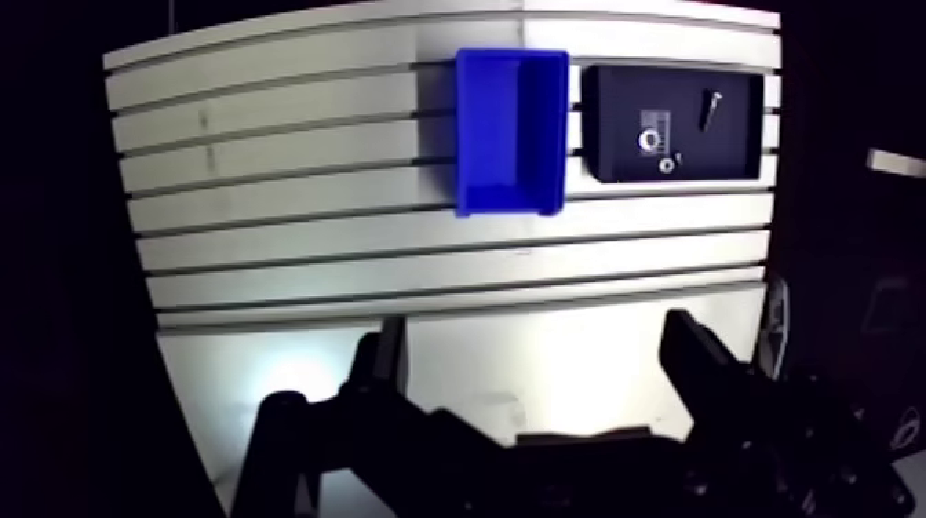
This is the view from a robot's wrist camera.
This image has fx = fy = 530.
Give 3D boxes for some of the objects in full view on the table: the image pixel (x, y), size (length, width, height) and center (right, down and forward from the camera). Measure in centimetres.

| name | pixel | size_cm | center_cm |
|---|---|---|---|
| black tray | [618, 102] | [22.9, 12.7, 3.3] | [24.1, -14.9, 53.8] |
| blue plastic bin | [511, 104] | [16.2, 10.4, 7.5] | [4.4, -12.4, 50.9] |

